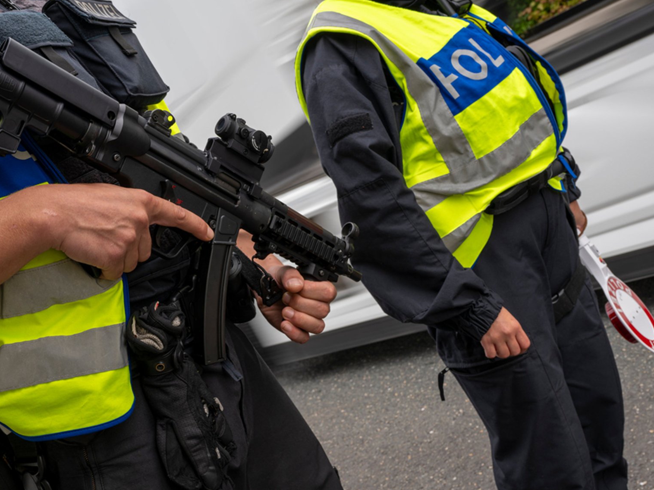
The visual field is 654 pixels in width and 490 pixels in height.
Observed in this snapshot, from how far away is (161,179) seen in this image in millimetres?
1222

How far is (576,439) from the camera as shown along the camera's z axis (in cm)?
178

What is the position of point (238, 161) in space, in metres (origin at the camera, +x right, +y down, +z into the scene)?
(-0.18, -0.17, 1.38)

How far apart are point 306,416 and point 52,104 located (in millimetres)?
2810

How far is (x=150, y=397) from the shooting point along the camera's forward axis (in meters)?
1.13

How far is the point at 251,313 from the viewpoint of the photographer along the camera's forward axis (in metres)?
1.49

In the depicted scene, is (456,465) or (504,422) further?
(456,465)

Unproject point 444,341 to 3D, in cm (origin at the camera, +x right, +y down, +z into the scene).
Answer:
(33, 27, 191)

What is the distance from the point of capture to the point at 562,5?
10.6 ft

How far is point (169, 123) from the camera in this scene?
124 cm

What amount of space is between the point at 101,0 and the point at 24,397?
2.68 ft

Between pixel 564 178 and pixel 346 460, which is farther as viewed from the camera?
pixel 346 460

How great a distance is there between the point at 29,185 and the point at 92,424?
0.39 m

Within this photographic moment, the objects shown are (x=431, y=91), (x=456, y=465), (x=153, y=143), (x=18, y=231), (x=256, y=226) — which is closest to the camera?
(x=18, y=231)

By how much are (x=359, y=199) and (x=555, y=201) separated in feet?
1.96

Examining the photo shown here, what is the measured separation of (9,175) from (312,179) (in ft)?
7.29

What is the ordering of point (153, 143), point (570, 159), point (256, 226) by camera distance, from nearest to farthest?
point (153, 143) < point (256, 226) < point (570, 159)

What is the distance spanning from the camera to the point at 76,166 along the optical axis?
1156 millimetres

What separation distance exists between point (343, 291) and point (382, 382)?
1.83 feet

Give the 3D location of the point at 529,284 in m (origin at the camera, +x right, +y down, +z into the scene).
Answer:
(0.53, 0.10, 1.79)

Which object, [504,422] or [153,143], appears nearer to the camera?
[153,143]

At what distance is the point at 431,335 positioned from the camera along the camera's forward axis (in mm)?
1963

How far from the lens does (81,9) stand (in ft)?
3.97
